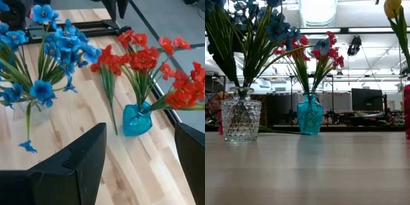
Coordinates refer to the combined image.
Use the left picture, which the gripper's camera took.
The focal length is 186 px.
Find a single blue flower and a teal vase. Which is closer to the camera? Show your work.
Single blue flower: at (27, 146), depth ≈ 29.7 cm
Teal vase: at (136, 121), depth ≈ 48.0 cm
Compare the depths: 29.7 < 48.0
Closer to the camera: single blue flower
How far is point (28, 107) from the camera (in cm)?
36.0
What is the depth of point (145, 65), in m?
0.35
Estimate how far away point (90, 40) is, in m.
0.73
